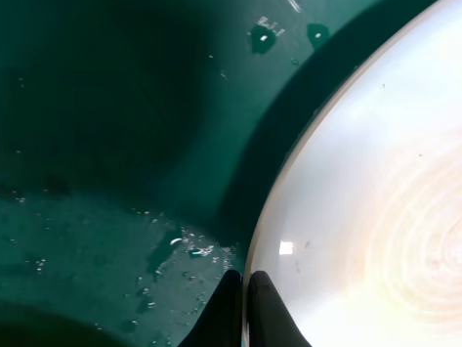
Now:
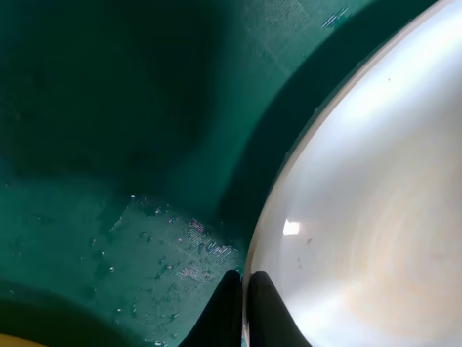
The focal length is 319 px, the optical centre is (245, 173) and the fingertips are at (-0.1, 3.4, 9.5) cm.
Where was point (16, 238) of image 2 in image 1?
[71, 277]
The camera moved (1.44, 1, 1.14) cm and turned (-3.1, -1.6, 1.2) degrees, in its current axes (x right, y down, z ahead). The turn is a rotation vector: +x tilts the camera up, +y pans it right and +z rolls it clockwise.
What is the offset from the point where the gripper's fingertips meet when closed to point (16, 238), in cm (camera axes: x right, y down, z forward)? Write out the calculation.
Match in image 1: (71, 277)
Lens distortion: small
Without the rotation = (71, 277) rotated by (3.1, 1.6, -1.2) degrees = (87, 260)
Shift in x = 87 − 16 = 71 px
Pixels from centre = 87 − 245 = -158 px
Depth = (focal length × move right − pixels from centre × move ahead) ÷ shift = (319 × 1.44 − (-158) × 1.14) ÷ 71 = (459.36 − (-180.12)) ÷ 71 = 639.48 ÷ 71 = 9.0 cm
Right of the camera = (x − centre x) × depth ÷ focal length = (16 − 245) × 9.0 ÷ 319 = -6.5 cm
Down from the camera = (y − centre y) × depth ÷ focal length = (238 − 173) × 9.0 ÷ 319 = 1.8 cm
From the fingertips = (right, down, depth) − fingertips = (-6.5, 1.8, 9.0) − (-0.1, 3.4, 9.5) = (-6.4, -1.6, -0.5) cm
Between the fingers? no
